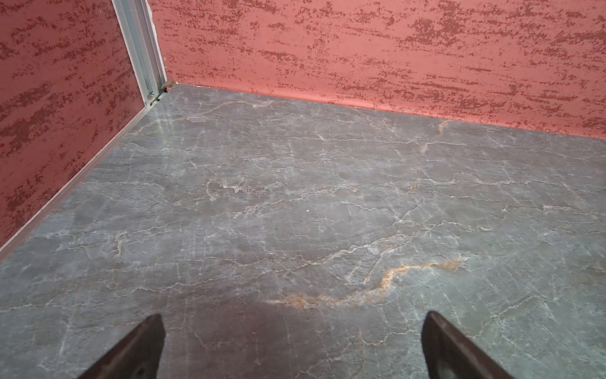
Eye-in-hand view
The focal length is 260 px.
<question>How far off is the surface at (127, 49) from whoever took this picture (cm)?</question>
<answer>about 37.7 centimetres</answer>
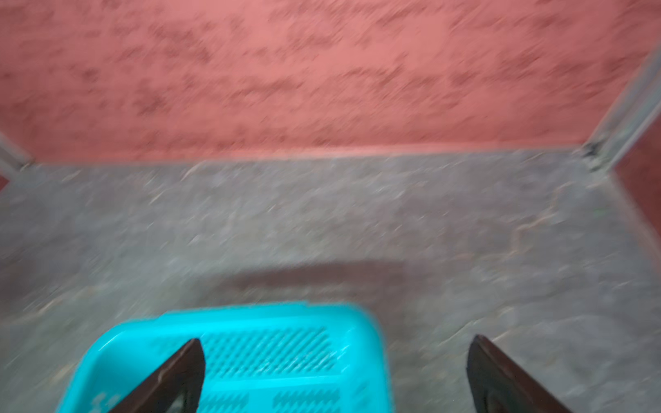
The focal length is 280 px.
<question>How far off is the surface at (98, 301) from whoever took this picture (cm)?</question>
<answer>about 40.2 centimetres</answer>
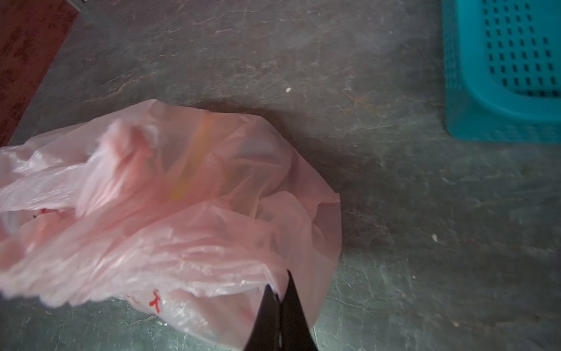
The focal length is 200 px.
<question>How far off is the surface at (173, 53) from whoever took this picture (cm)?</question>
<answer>about 37.7 centimetres</answer>
